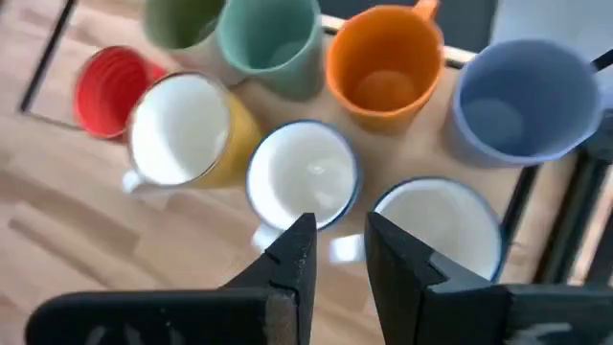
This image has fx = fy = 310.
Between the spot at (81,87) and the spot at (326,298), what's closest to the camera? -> The spot at (81,87)
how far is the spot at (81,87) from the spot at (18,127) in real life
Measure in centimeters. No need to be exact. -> About 34 cm
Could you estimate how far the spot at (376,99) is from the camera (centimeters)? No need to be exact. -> About 32 cm
